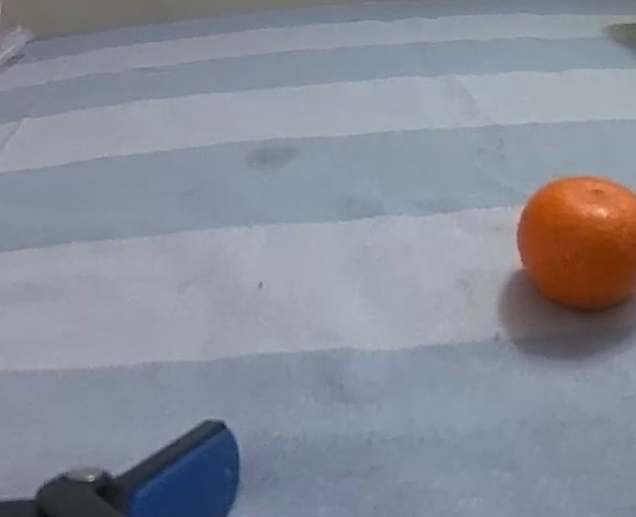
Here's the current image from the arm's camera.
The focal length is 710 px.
Please compare the point at (175, 483) and the point at (137, 196) and say which is nearer to the camera.
Answer:
point at (175, 483)
At what distance from the camera does the point at (289, 406) appear (inches)? Number only.
Answer:
7
Work out how far the point at (408, 361) is from the camera's viewpoint. (Unit: inches) Number only.
Answer:
7
The point at (28, 81) — depth (inches)? Number only.
Answer:
16
Give me the direct distance from the point at (287, 81) to the point at (175, 483). (Unit: inches) Number only.
Answer:
10
Which of these two is further from the camera: the point at (287, 81), the point at (611, 108)?
Answer:
point at (287, 81)
